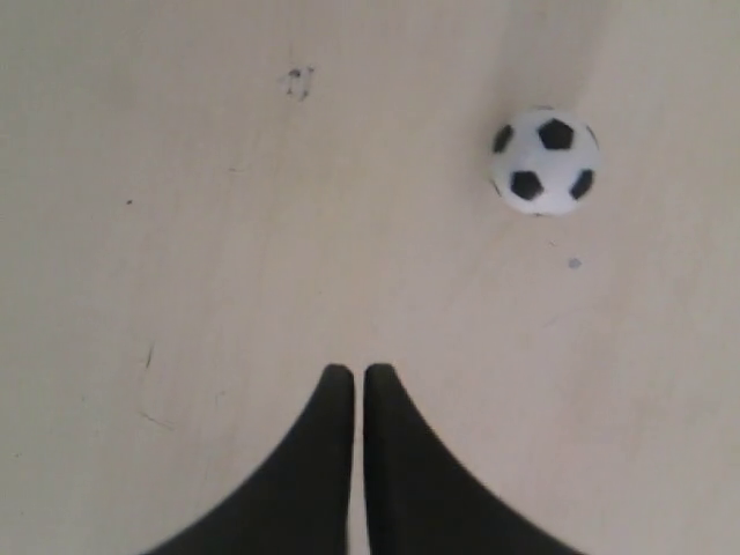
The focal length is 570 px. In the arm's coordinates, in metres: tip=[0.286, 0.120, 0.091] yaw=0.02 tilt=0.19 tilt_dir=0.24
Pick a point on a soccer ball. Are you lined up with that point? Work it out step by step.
Soccer ball: at (546, 162)
Spot straight below the gripper: (316, 261)
Gap right in the image ≈ 0.068 m
Gap up in the image ≈ 0.042 m
Image right, in the arm's axes = (cos(yaw), sin(yaw)) = (cos(0.02), sin(0.02)) = (1.000, 0.020)
Image up, in the arm's axes = (-sin(yaw), cos(yaw)) = (-0.020, 1.000)
Move = gap right × image right + gap up × image up = 0.068 × (1.000, 0.020) + 0.042 × (-0.020, 1.000) = (0.067, 0.043) m
New position = tip + move = (0.286, 0.120) + (0.067, 0.043) = (0.353, 0.163) m
Length of the move = √(0.067² + 0.043²) = 0.080 m
Lined up (within 0.02 m)? 0.080 ≥ 0.02, so no
